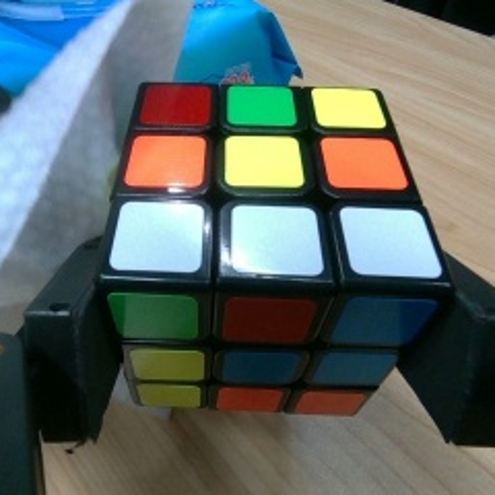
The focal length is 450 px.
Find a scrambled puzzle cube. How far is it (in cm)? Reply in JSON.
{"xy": [275, 279], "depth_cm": 7.0}
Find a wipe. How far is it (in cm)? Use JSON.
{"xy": [17, 207], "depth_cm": 8.8}
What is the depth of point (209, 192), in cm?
7.9
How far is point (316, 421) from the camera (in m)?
0.15
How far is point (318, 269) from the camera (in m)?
0.07
